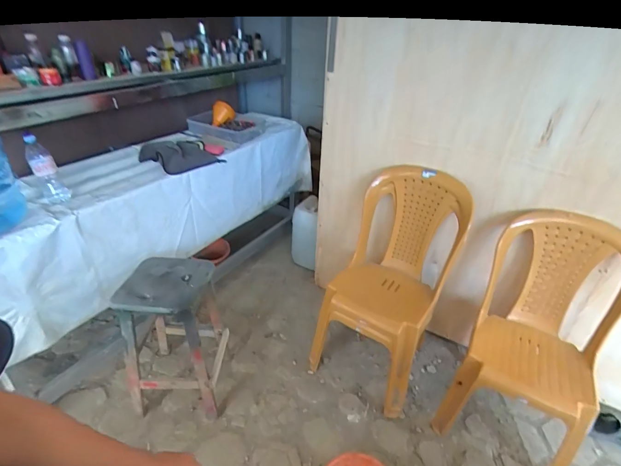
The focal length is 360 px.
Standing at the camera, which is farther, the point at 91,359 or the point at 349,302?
the point at 91,359

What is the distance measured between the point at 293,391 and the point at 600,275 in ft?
4.16

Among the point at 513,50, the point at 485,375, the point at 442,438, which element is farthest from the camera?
the point at 442,438

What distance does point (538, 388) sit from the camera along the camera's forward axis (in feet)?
3.84

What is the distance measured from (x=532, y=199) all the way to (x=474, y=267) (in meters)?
0.40

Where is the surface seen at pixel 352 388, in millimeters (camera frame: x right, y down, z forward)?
(183, 677, 1551)

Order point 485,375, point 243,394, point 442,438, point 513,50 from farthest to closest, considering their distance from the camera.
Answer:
1. point 243,394
2. point 442,438
3. point 485,375
4. point 513,50

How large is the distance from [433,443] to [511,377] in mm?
441

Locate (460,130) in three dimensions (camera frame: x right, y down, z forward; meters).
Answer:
(0.513, -0.351, 1.223)

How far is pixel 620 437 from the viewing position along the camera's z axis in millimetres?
1351

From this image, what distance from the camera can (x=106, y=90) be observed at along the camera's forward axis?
1.62 m

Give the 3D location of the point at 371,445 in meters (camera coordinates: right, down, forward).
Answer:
(0.222, 0.779, 1.310)

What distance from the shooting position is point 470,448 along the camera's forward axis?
139.7 cm

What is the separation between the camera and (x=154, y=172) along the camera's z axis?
146.0 centimetres

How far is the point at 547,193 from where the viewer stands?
1264 mm

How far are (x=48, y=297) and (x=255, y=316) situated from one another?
102.4 cm

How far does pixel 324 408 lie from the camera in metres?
1.51

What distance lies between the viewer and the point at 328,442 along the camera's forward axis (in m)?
1.35

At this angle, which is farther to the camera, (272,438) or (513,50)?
(272,438)

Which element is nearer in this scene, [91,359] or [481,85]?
[481,85]

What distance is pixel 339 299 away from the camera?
4.654ft

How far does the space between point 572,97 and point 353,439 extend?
4.444 feet

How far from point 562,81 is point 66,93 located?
1753mm
